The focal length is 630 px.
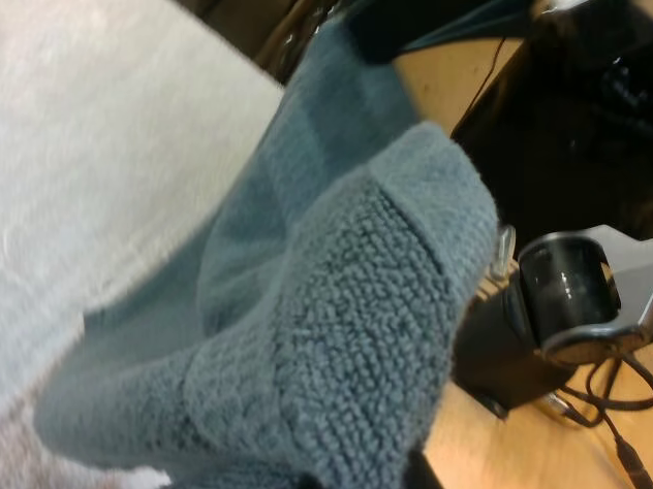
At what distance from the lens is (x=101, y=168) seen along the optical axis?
1.329 feet

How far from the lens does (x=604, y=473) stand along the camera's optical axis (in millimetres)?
524

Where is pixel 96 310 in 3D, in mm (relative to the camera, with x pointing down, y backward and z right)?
(36, -348, -126)

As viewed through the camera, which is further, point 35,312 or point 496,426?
point 496,426

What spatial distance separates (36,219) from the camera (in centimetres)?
36.7

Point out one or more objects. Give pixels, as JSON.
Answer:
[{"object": "towel", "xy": [336, 338]}]

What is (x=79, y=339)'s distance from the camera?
34.1cm

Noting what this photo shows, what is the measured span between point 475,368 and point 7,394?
292 mm

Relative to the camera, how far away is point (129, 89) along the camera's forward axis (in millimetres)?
448

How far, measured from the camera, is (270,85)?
52.6cm

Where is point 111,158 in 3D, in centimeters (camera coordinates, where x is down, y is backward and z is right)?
(-5.6, -41.2, -13.9)

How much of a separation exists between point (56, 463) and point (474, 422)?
293 mm

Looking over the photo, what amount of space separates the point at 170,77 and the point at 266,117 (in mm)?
78

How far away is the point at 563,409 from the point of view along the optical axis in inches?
20.41

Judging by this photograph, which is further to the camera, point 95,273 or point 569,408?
point 569,408

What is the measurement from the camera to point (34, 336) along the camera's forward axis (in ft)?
1.101

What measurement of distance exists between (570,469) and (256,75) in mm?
410
